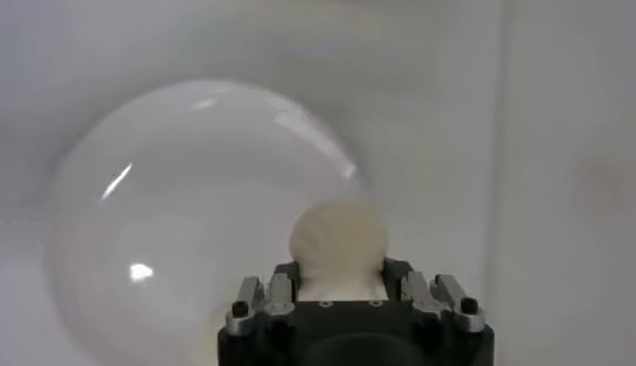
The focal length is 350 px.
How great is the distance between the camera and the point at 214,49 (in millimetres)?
367

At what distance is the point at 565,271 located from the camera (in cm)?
50.3

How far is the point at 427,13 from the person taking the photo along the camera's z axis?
1.462 ft

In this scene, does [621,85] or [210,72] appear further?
[621,85]

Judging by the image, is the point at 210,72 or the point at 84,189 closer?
the point at 84,189

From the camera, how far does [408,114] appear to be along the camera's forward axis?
0.440 metres

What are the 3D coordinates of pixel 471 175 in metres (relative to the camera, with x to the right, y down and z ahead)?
(0.212, -0.010, 0.473)

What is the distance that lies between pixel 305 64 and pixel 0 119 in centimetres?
29.0

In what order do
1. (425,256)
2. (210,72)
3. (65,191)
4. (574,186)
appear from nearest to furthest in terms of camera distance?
(65,191), (210,72), (425,256), (574,186)

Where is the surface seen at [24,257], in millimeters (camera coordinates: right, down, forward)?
(-266, 68, 318)

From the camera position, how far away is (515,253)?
0.477m

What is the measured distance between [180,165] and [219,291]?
13.9 centimetres

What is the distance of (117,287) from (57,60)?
21.9cm

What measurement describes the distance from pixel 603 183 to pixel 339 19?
1.592ft

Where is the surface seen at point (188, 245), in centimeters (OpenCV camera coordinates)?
(-13.4, 6.4, 36.0)

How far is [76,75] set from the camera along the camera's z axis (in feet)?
1.078

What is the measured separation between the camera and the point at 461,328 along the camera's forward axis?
5.73 inches

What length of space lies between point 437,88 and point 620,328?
1.627 feet

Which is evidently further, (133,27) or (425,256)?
(425,256)

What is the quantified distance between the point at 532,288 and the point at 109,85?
1.907 ft

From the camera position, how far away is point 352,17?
41.4cm

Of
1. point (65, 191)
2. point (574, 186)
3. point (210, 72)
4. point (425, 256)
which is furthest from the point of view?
point (574, 186)

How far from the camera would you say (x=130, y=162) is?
1.107 ft
